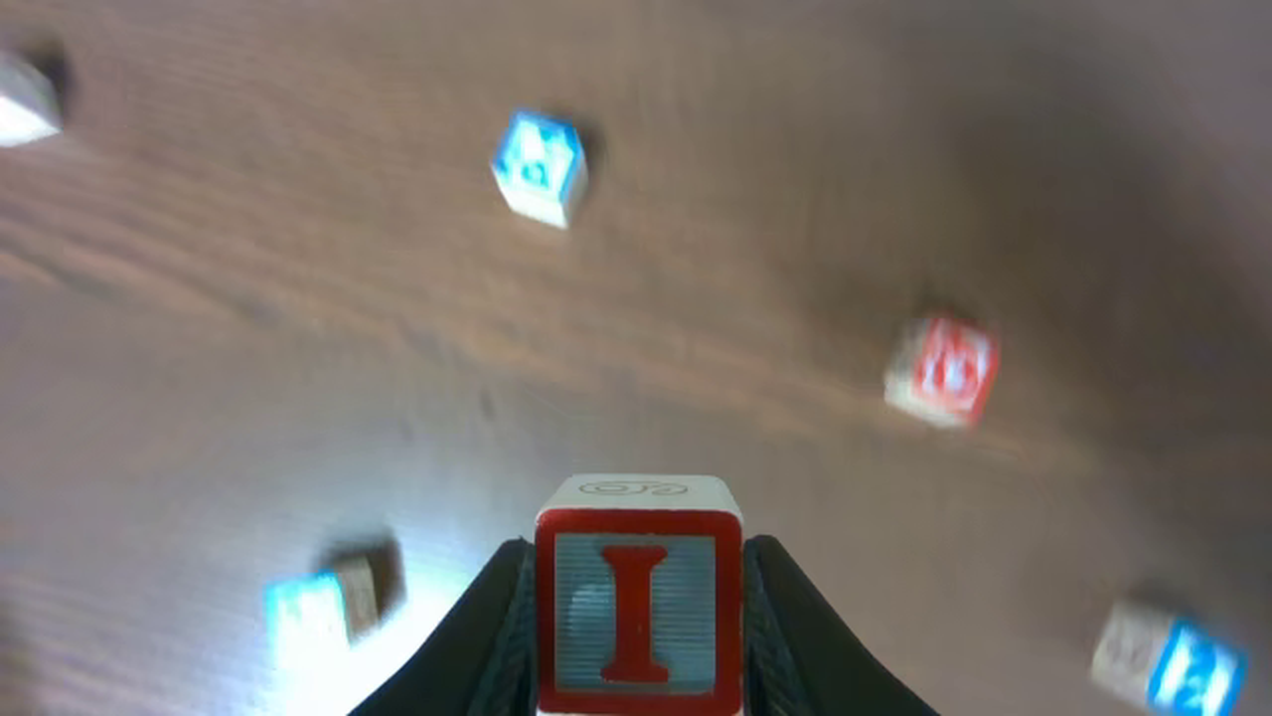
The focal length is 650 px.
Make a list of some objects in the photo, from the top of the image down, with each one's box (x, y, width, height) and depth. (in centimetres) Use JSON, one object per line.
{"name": "blue and white block", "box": [493, 109, 95, 120], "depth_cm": 27.6}
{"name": "red and white block", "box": [884, 316, 116, 112], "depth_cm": 26.0}
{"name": "blue and white block", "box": [264, 561, 116, 107], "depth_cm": 25.5}
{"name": "blue and white block", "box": [1091, 603, 153, 113], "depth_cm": 25.0}

